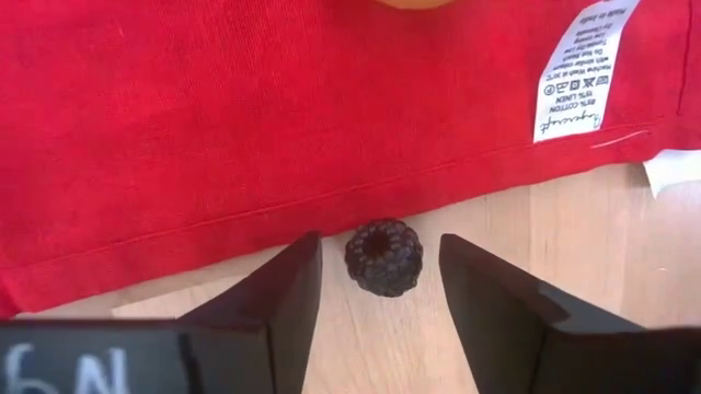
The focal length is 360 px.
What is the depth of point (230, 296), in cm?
6.7
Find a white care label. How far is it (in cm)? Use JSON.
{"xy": [575, 80], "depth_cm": 11.0}
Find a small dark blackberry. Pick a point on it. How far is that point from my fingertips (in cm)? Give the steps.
Where the fingertips would meet: pixel (383, 257), depth ≈ 10.9 cm
Small dark blackberry: pixel (383, 247), depth ≈ 10.2 cm
Forward = object depth − fingertip depth = 10.2 − 10.9 = -0.7 cm
Right of the fingertips ≈ -0.1 cm
Down from the fingertips ≈ -0.4 cm
Total distance = √(forward² + right² + down²) = √((-0.7)² + (-0.1)² + (-0.4)²) = 0.8 cm
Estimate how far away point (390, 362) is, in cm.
13.1
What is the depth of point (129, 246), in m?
0.098
